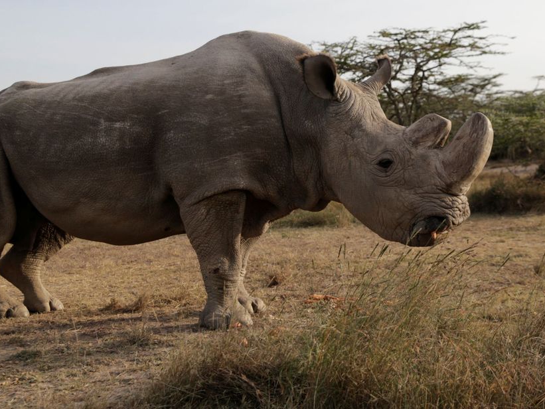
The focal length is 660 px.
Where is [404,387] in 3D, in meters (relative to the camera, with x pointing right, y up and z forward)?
(0.58, -0.80, 2.89)

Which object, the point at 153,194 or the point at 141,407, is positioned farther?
the point at 153,194

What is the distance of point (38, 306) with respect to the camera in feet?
18.6

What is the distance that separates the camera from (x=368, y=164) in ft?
14.4

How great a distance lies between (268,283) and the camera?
6.66 meters

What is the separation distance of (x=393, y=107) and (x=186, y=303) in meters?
18.5

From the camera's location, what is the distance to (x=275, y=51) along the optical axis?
4.92 metres

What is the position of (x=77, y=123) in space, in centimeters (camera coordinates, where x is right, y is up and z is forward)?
(-144, 60, 486)

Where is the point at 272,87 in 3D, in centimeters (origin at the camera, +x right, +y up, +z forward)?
(0, 85, 479)

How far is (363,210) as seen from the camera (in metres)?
4.45

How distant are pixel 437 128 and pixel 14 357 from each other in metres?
3.11

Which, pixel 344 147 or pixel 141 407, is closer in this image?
pixel 141 407

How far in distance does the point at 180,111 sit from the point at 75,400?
6.96 feet

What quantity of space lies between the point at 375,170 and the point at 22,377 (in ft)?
8.27

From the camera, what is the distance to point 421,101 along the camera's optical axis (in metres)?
22.6

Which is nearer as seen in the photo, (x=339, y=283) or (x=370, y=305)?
(x=370, y=305)

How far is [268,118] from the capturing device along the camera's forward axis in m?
4.62

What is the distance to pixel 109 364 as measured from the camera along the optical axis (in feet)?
13.1

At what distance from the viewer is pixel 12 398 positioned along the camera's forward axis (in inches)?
136

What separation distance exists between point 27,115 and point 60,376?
2.21 meters

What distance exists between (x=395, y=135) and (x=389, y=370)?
1889 mm

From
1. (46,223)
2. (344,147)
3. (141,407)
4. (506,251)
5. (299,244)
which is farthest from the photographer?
(299,244)

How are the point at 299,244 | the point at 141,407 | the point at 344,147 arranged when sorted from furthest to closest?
the point at 299,244, the point at 344,147, the point at 141,407
